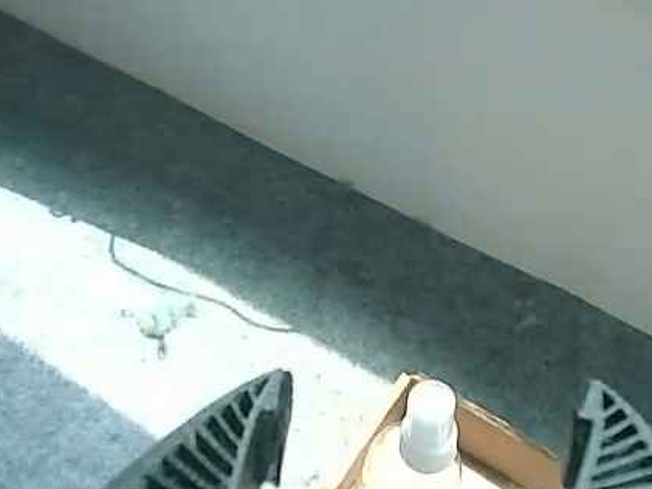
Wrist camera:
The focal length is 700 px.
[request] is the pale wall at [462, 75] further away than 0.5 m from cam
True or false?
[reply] False.
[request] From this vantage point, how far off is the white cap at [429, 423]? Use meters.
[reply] Estimated at 0.245 m.
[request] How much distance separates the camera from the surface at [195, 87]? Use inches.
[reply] It's roughly 21.1 in from the lens.
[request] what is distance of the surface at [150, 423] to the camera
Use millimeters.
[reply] About 382 mm from the camera.
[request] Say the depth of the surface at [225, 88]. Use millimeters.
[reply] 517 mm from the camera.
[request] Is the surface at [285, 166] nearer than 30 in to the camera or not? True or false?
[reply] True.
